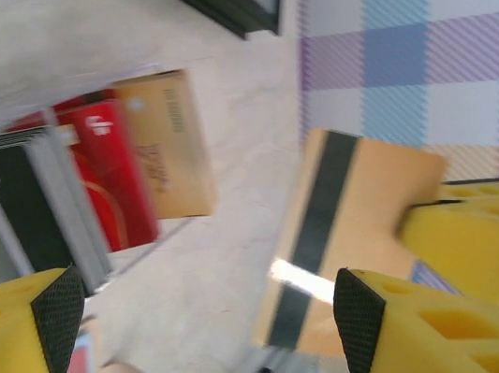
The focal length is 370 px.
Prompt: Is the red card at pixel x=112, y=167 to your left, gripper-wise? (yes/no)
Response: yes

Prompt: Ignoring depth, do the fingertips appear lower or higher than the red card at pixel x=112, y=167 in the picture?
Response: lower

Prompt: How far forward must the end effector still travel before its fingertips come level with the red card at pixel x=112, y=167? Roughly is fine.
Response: 10 cm

